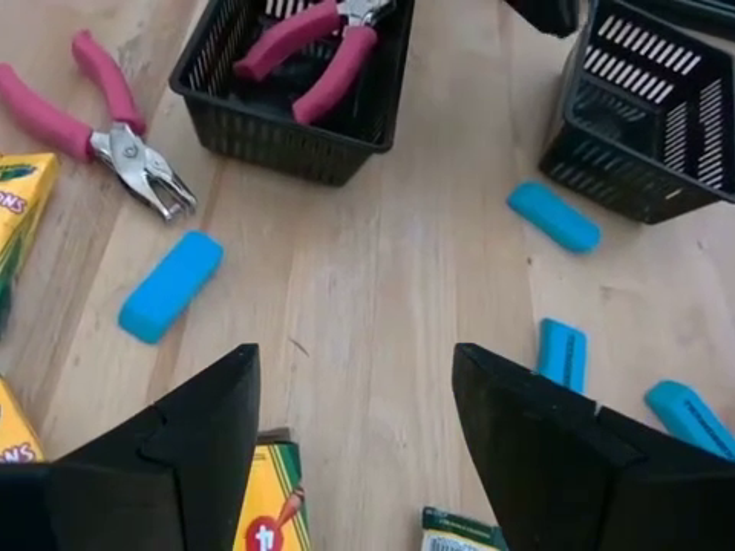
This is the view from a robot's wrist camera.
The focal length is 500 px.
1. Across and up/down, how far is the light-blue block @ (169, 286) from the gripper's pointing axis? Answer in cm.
Move 8 cm to the left and 3 cm down.
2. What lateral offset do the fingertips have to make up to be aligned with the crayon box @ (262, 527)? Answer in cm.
Roughly 3 cm to the left.
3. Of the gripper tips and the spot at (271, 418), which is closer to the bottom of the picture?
The spot at (271, 418) is closer to the bottom edge than the gripper tips.
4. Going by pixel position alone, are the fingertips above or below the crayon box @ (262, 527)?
In the photo, the fingertips are above the crayon box @ (262, 527).
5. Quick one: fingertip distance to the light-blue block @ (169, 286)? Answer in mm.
147 mm from the fingertips.
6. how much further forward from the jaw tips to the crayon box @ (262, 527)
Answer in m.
The crayon box @ (262, 527) is 0.05 m ahead.
